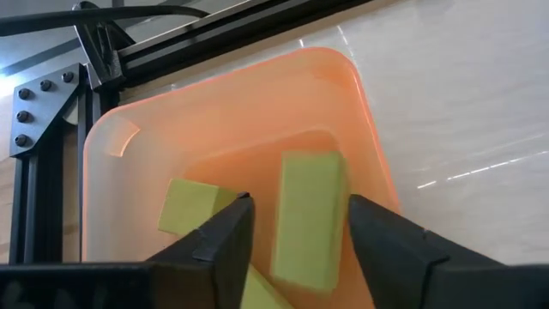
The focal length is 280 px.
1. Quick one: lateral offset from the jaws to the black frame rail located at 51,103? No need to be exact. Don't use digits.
one hundred eighty-four millimetres to the left
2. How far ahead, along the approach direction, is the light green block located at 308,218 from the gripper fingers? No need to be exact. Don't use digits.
seven millimetres
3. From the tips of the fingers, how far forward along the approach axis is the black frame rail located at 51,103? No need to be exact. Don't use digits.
one hundred sixteen millimetres
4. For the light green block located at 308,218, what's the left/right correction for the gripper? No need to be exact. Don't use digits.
three millimetres to the right
